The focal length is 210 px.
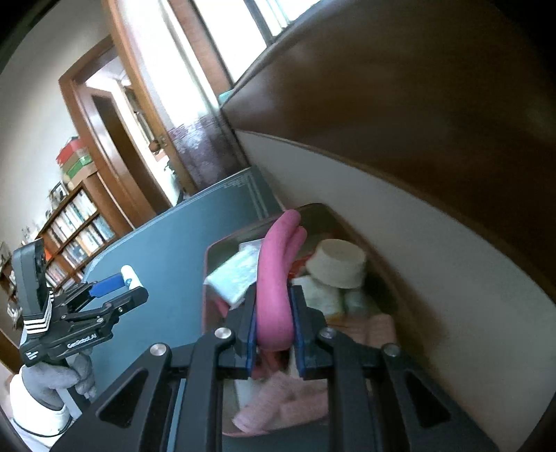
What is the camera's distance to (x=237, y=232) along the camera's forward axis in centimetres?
28.5

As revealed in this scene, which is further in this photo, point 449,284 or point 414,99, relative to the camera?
point 449,284

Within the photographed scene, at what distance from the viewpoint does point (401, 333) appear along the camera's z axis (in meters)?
0.158

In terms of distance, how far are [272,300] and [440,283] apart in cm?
11.1

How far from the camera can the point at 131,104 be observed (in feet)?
7.577

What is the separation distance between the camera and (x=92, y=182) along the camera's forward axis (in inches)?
43.81

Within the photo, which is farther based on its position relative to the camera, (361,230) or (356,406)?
(361,230)

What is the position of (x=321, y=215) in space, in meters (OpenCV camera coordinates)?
(0.066, -0.030, 0.278)

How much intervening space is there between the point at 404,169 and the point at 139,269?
0.540 m

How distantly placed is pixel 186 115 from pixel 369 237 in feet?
2.586

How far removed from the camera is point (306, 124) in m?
0.177

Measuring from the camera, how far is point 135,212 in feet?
4.790

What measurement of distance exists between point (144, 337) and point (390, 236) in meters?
0.372

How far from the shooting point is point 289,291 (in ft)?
0.361

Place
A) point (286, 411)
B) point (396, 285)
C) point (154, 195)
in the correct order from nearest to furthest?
point (286, 411)
point (396, 285)
point (154, 195)

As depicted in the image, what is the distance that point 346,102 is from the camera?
4.14 inches

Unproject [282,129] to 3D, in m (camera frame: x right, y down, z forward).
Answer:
(0.013, -0.138, 0.249)

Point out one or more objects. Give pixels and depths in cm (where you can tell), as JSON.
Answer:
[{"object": "bookshelf", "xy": [72, 229]}, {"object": "pink bag", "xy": [209, 271]}, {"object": "white packet", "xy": [232, 277], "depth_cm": 22.6}, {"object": "cream round tub", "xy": [338, 264], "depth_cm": 18.8}]
